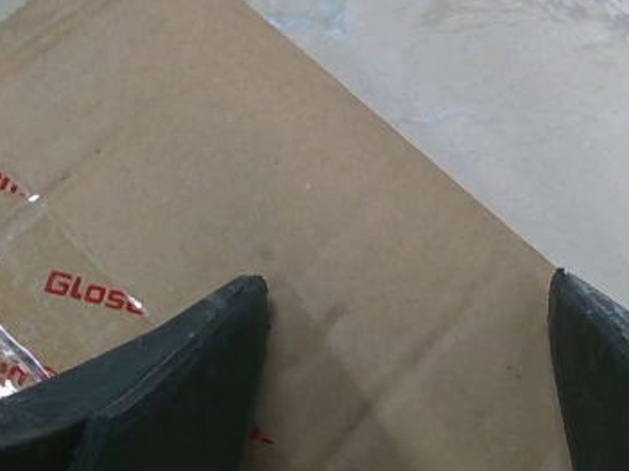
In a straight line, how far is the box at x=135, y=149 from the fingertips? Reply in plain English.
Right now, the box at x=135, y=149 is 7 cm from the gripper tips.

